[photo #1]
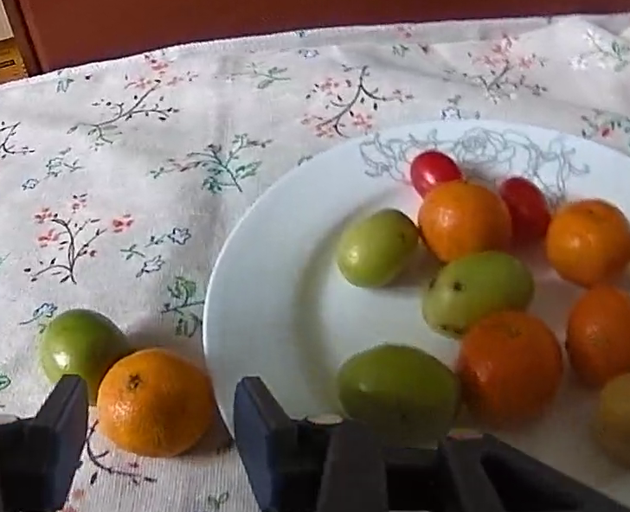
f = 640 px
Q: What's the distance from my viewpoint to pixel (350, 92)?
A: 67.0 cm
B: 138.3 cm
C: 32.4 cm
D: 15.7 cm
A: C
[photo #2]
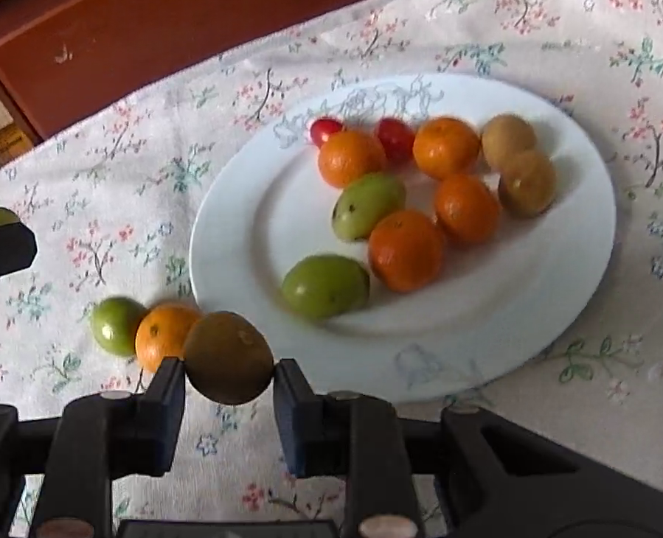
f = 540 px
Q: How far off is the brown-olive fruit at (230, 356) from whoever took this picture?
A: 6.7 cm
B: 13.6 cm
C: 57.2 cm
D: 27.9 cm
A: B
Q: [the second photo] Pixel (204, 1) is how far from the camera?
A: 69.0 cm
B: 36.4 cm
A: B
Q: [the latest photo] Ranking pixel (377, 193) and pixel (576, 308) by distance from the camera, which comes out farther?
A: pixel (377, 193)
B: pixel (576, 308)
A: A
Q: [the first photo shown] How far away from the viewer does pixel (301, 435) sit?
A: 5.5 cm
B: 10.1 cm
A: B
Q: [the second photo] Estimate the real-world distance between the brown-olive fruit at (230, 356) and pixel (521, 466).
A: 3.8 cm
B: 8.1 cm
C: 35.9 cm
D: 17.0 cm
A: B
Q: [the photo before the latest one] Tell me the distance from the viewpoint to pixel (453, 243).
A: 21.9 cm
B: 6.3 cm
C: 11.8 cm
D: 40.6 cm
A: A
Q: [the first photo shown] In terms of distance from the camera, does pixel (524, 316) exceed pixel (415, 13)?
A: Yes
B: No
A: B
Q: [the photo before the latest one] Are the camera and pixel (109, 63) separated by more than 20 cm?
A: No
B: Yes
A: B
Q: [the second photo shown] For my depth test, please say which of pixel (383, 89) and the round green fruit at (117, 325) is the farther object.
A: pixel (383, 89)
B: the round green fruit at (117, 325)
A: A
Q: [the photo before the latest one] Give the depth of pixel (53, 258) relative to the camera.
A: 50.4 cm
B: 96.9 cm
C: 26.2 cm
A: C
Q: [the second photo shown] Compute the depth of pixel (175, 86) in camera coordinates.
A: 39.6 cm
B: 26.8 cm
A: A
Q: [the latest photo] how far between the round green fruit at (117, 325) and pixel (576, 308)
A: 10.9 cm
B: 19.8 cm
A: B
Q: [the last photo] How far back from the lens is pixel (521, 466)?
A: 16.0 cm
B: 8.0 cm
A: B
